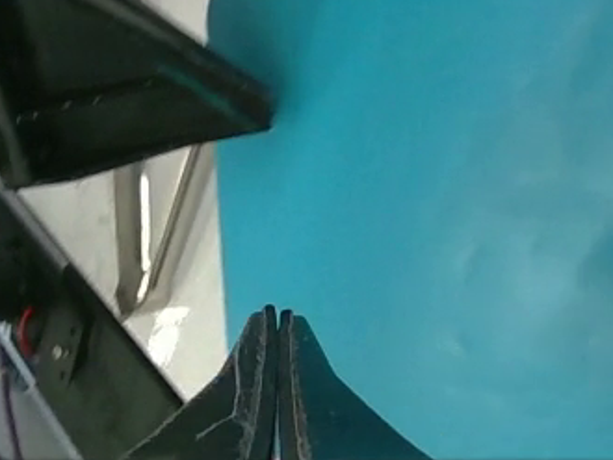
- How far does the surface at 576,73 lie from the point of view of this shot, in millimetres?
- 176 millimetres.
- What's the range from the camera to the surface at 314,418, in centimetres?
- 9.0 centimetres.
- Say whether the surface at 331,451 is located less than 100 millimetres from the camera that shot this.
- Yes.
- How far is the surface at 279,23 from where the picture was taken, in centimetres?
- 24.5 centimetres.
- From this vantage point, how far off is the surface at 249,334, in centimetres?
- 12.8 centimetres.
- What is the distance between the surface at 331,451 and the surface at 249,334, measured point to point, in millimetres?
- 51 millimetres.
